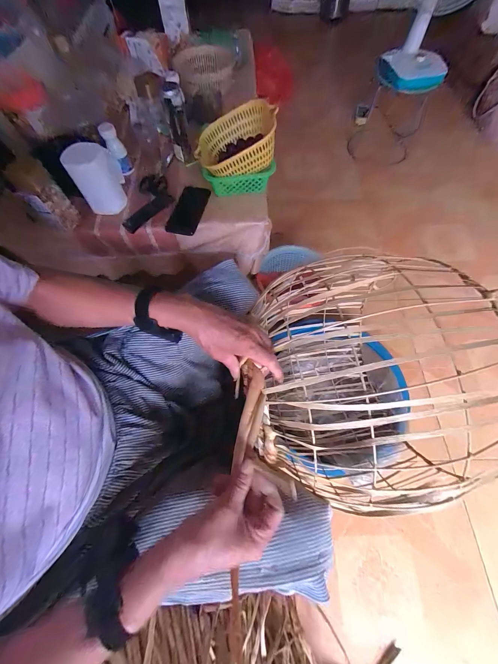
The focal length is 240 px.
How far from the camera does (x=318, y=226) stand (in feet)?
3.72

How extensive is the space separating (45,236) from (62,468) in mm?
629

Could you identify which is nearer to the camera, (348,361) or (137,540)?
(137,540)

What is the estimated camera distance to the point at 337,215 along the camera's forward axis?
1111mm

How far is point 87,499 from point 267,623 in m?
0.66

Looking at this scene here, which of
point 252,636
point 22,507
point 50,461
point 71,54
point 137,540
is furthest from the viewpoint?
point 71,54

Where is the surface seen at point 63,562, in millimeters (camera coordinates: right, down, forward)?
(-235, 292, 307)

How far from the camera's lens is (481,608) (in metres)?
0.63

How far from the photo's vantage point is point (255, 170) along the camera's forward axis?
590mm

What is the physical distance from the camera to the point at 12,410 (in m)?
0.25

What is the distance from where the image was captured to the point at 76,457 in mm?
278

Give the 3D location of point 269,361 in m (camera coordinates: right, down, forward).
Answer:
(0.030, 0.045, 0.362)

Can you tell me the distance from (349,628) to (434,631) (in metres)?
0.24

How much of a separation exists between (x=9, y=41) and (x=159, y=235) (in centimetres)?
99.1

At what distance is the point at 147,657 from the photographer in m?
0.55

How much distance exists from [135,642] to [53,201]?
3.417 ft

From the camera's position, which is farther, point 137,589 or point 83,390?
point 83,390

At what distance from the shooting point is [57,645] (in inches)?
9.16

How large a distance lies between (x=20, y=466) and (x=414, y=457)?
761 mm

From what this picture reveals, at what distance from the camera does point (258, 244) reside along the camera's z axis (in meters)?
0.67

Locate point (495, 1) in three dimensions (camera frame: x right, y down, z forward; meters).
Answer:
(1.264, -1.697, 1.243)

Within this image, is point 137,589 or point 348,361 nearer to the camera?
point 137,589

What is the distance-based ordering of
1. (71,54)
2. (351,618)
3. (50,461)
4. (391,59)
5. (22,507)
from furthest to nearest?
1. (391,59)
2. (71,54)
3. (351,618)
4. (50,461)
5. (22,507)
